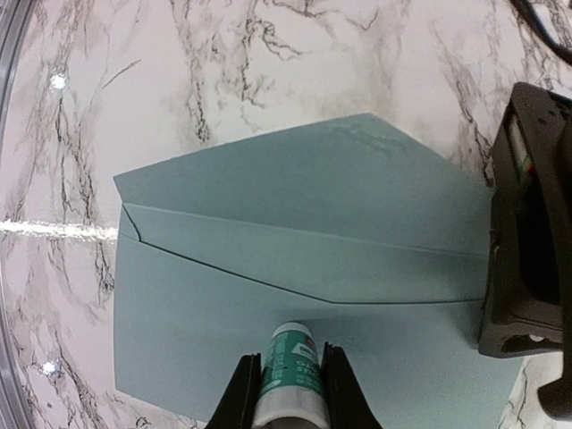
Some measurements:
- Estimate the distance from the camera to the surface at [243, 163].
Options: 26.7 centimetres | 13.5 centimetres | 19.0 centimetres
- 13.5 centimetres
- How far does the surface at [73, 29] lie from the point of view of this shot?
Options: 15.6 centimetres | 24.9 centimetres
- 15.6 centimetres
- More than 6 centimetres between the camera and the surface at [389, 122]?
Options: Yes | No
- Yes
- How far is the surface at [220, 61] from the surface at [73, 29]?
Options: 12.7 centimetres | 21.6 centimetres | 4.4 centimetres | 7.5 centimetres
- 12.7 centimetres
